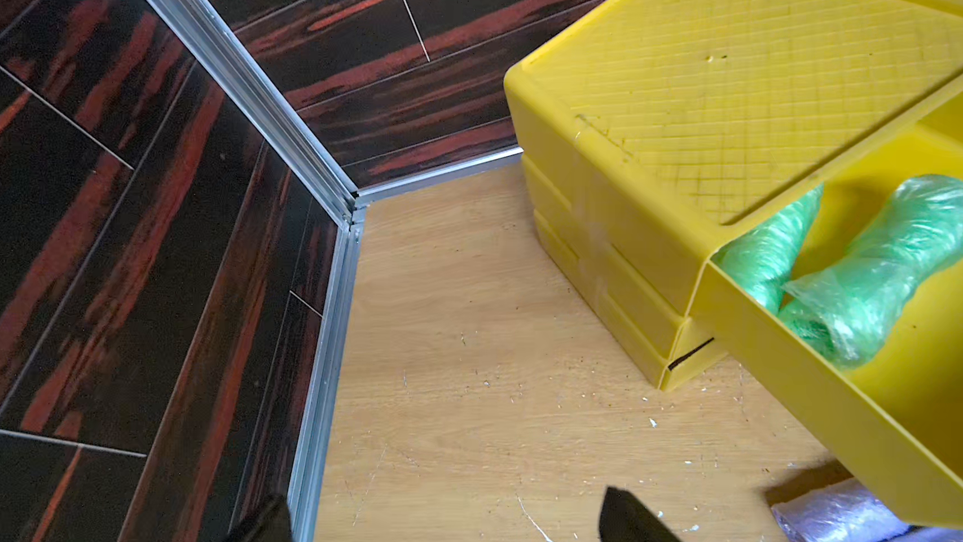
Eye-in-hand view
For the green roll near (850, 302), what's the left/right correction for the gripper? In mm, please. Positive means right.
195

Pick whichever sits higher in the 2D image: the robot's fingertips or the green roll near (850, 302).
the green roll near (850, 302)

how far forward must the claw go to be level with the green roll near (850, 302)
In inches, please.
4

